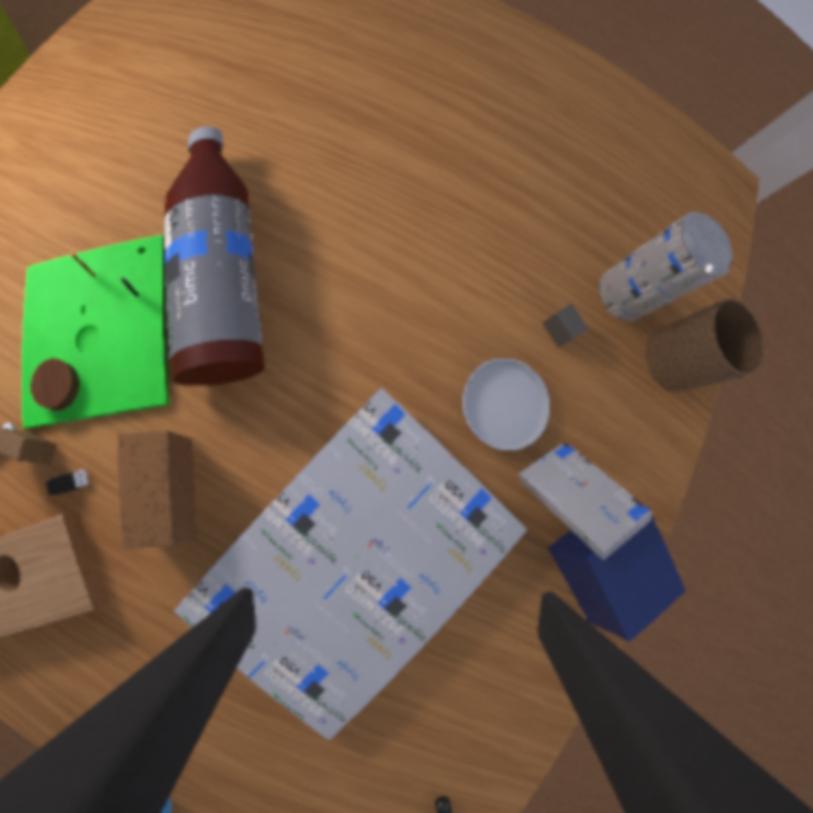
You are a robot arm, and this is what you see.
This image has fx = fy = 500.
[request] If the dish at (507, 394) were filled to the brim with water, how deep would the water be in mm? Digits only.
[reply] 9
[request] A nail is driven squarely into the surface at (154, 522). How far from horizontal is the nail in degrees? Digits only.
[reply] 90
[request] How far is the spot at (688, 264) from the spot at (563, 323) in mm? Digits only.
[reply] 116
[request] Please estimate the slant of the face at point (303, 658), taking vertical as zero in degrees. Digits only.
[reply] 90
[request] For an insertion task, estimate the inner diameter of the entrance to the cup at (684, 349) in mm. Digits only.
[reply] 62
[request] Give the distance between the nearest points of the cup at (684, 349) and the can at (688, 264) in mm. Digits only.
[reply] 21
